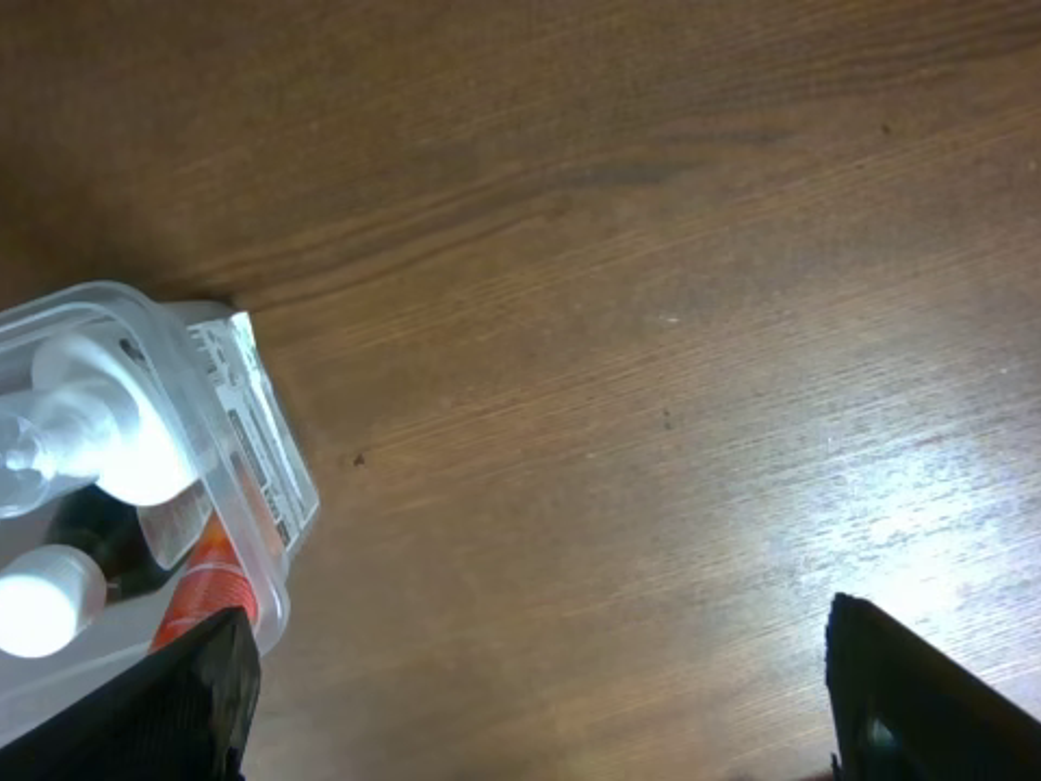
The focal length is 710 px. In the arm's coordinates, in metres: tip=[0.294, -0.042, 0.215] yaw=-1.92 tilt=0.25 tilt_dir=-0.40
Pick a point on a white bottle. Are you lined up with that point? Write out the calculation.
White bottle: at (46, 441)
Going straight down, the gripper lands at: (509, 376)
Offset right in the picture: about -0.121 m
Offset up in the picture: about 0.004 m
Picture right, in the arm's axes = (cos(yaw), sin(yaw)) = (cos(-1.92), sin(-1.92)) = (-0.342, -0.940)
Picture up, in the arm's axes = (-sin(yaw), cos(yaw)) = (0.940, -0.342)
Move = offset right * picture right + offset up * picture up = -0.121 * (-0.342, -0.940) + 0.004 * (0.940, -0.342) = (0.045, 0.112) m
Target = tip + move = (0.294, -0.042) + (0.045, 0.112) = (0.339, 0.070) m
Distance to move = sqrt(0.045^2 + 0.112^2) = 0.121 m
Lined up (within 0.02 m)? 0.121 >= 0.02, so no
